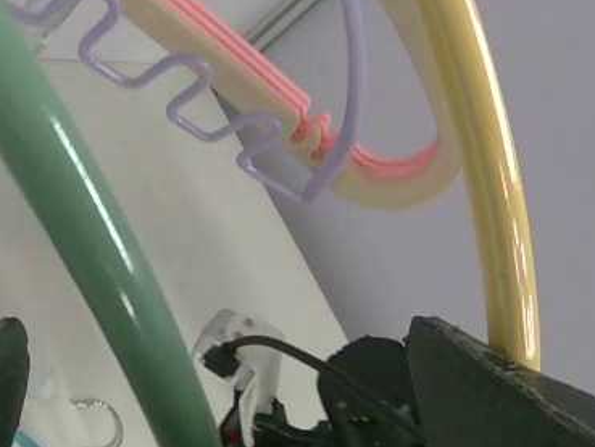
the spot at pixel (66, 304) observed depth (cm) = 61.6
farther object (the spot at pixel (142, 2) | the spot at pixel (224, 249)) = spot at pixel (224, 249)
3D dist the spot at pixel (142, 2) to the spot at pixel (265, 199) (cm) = 63.9
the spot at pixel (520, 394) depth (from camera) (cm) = 10.0
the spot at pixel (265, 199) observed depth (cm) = 94.9
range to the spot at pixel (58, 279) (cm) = 62.3
